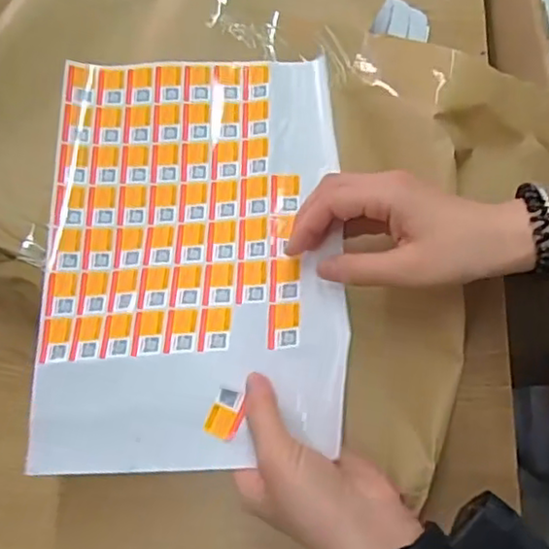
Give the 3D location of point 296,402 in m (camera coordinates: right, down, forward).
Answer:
(0.013, 0.072, 0.370)

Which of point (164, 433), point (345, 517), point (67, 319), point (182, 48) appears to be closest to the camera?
point (345, 517)

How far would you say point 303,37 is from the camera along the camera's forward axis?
1.606 feet

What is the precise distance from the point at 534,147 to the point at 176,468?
1.039 ft

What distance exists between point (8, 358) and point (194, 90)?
273mm

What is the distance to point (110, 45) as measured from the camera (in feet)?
1.615

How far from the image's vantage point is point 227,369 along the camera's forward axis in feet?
1.296

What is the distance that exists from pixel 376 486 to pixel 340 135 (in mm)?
246

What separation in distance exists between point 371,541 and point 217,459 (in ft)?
0.335

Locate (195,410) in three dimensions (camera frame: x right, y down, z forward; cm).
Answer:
(-4.7, 8.1, 39.3)

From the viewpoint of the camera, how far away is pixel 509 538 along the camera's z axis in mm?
296

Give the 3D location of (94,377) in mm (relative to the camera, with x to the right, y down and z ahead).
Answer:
(-114, 65, 416)

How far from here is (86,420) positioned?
1.343 feet

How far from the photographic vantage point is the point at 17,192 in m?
0.457

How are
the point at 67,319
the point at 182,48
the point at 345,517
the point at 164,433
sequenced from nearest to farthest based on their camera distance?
1. the point at 345,517
2. the point at 164,433
3. the point at 67,319
4. the point at 182,48

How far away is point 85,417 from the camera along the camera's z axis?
410 mm

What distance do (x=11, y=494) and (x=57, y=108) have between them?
0.306 metres

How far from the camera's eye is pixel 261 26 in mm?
490

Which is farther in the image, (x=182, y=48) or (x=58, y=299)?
(x=182, y=48)

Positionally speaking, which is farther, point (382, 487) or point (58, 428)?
point (58, 428)

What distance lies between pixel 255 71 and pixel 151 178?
113 millimetres

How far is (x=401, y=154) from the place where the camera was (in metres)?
0.442

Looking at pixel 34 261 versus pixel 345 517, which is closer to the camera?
pixel 345 517
